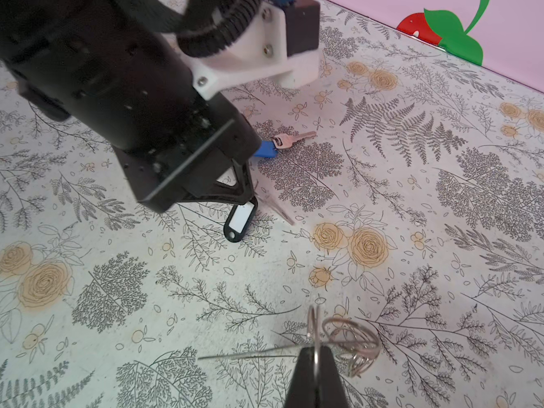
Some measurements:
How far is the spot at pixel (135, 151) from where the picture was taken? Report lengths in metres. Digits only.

0.160

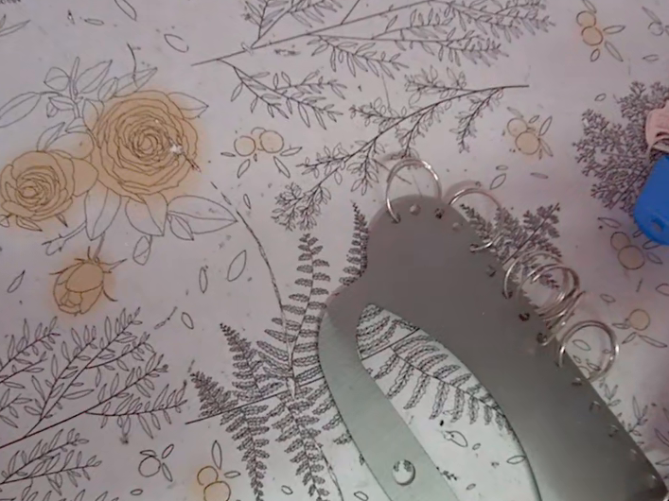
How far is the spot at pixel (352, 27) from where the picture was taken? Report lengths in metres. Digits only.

0.276

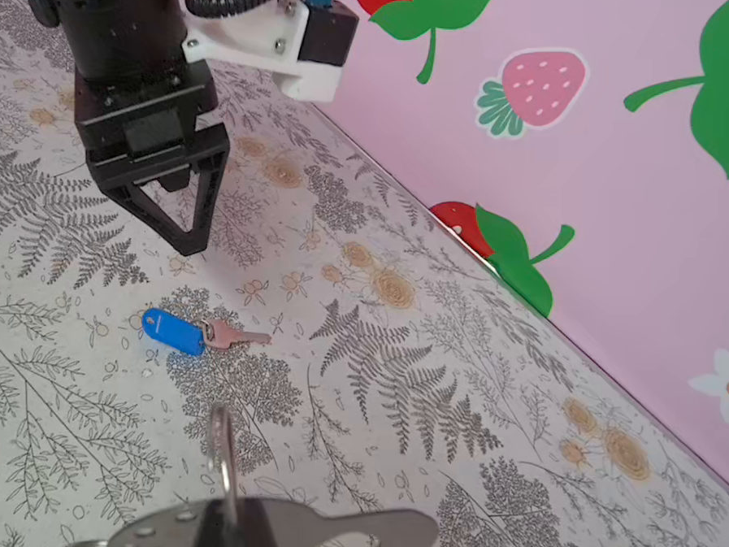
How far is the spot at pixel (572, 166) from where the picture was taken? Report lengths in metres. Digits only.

0.543

